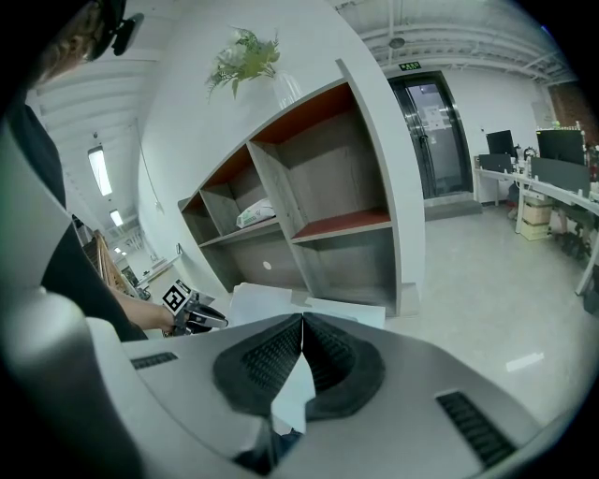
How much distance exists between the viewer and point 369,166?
312 mm

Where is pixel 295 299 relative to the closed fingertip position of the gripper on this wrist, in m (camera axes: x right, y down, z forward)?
(-0.021, 0.189, 0.459)

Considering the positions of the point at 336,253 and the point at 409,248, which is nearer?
the point at 409,248

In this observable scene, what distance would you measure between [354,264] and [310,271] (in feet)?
0.512

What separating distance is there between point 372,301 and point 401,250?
7.47 inches

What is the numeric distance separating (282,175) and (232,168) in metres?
0.193

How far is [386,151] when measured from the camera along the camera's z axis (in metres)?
0.281

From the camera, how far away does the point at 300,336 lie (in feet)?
0.324

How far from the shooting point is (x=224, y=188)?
21.15 inches

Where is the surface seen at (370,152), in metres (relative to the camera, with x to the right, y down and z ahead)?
(0.168, -0.220, 0.295)

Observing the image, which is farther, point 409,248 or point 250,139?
point 409,248

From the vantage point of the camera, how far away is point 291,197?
0.404 m

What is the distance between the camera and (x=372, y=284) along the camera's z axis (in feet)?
1.541

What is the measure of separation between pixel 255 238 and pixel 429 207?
3.182m

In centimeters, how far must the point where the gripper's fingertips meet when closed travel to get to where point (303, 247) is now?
31.8

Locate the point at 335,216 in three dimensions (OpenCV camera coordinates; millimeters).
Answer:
(101, -77, 416)

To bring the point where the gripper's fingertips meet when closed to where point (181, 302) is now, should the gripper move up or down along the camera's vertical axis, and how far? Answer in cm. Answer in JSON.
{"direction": "down", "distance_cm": 10.5}

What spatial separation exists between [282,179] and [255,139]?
0.415ft

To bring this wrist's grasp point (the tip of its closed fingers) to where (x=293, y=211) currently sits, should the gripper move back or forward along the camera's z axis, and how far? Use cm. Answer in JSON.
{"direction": "forward", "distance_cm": 29.6}

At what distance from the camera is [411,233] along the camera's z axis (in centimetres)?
34.3

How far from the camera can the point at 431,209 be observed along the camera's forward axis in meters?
2.116

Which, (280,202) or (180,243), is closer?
(280,202)

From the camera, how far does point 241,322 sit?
358 millimetres

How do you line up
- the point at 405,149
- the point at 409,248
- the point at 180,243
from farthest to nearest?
the point at 180,243, the point at 409,248, the point at 405,149

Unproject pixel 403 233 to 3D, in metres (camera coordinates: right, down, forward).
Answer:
(0.291, -0.025, 0.353)

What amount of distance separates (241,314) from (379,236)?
0.474m

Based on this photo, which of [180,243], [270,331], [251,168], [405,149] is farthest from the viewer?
[180,243]
